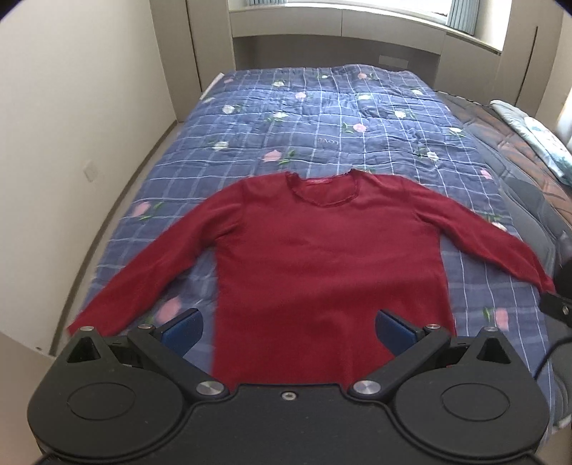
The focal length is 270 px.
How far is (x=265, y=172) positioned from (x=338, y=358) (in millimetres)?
442

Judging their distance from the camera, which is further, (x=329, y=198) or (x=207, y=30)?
(x=207, y=30)

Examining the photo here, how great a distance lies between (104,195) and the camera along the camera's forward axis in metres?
1.21

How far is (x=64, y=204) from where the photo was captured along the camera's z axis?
918 mm

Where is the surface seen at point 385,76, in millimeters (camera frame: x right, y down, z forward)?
(430, -768, 967)

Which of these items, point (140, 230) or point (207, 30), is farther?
point (207, 30)

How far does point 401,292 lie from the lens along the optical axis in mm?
407

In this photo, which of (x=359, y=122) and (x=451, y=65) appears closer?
(x=359, y=122)

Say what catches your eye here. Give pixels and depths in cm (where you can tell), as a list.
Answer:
- beige wall (72, 125)
- window ledge (357, 21)
- dark red long-sleeved sweater (321, 250): 46.9 cm
- blue checked floral quilt (321, 118): 77.8 cm

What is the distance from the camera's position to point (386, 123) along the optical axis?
2.450ft

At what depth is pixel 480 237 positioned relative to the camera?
0.46 m

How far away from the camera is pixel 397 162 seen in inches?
24.25

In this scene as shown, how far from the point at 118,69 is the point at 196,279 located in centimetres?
149.4

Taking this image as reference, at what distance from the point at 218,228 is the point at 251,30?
1541 millimetres

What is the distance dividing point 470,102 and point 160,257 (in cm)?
154.4

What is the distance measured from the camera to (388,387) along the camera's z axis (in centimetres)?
6.0

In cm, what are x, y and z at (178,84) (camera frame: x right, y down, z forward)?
(-82.3, -120.5, 158.8)

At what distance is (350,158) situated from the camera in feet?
2.12
